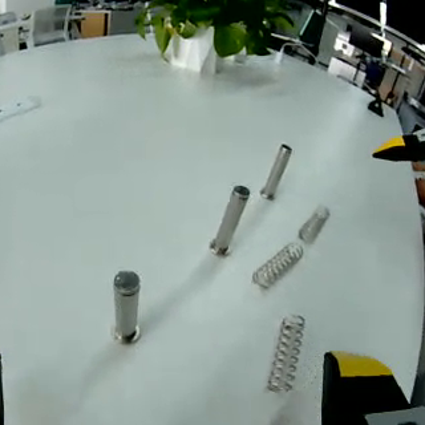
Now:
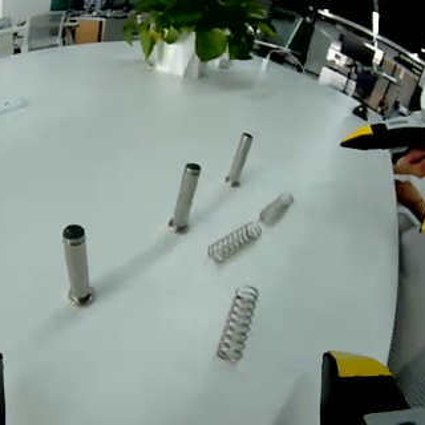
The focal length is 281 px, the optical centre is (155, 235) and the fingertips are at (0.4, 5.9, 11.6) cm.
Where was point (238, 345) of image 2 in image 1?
[287, 378]
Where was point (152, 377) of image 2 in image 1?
[206, 415]
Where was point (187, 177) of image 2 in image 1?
[235, 202]
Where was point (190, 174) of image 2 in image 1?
[238, 199]
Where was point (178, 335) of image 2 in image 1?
[229, 370]
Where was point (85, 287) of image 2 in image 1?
[132, 326]
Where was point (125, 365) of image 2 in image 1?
[179, 405]
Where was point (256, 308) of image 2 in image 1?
[303, 337]
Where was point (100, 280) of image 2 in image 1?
[146, 313]
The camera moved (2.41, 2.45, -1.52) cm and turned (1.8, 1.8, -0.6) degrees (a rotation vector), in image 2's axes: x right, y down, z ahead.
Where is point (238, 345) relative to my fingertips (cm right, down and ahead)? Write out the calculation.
Same point in image 1: (287, 378)
Lens distortion: too large to triangulate
Depth: about 16.3 cm
Right of the camera: about 5.2 cm
Down from the camera: about 7.0 cm
Offset = (right, down, depth) - fingertips = (5.2, 7.0, 16.3) - (0.4, 5.9, 11.6) = (4.8, 1.1, 4.7) cm
Between the fingers? no
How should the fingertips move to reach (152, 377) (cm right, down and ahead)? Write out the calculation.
Same point in image 1: (206, 415)
Lens distortion: too large to triangulate
Depth: about 14.4 cm
Right of the camera: about -0.2 cm
Down from the camera: about 8.0 cm
Offset = (right, down, depth) - fingertips = (-0.2, 8.0, 14.4) - (0.4, 5.9, 11.6) = (-0.6, 2.1, 2.8) cm
Between the fingers? no
